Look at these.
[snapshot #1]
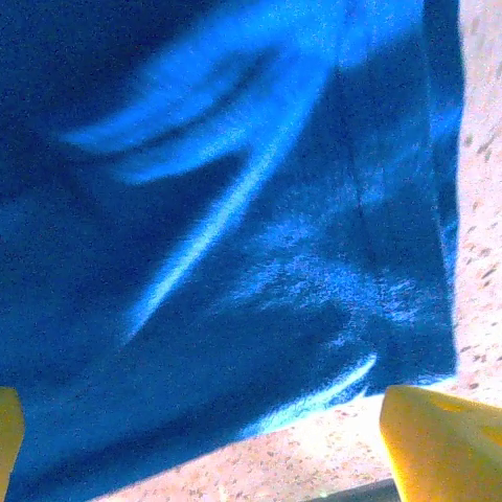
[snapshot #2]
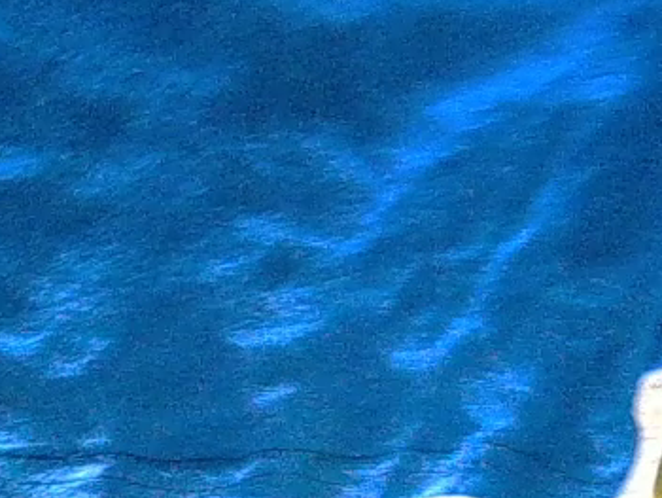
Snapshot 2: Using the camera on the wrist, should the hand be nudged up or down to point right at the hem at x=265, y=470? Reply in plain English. It has to go down to point at the hem at x=265, y=470.
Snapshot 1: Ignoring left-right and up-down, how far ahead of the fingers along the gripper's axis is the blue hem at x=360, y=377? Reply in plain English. Roughly 4.5 cm.
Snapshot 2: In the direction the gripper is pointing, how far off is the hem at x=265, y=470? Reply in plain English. Around 5.0 cm forward.
